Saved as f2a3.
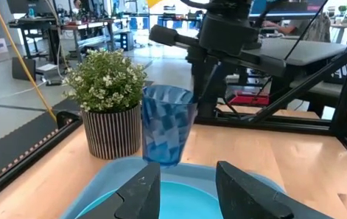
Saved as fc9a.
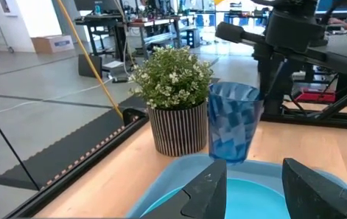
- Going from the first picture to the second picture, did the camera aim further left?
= yes
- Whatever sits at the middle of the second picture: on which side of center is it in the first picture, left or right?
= left
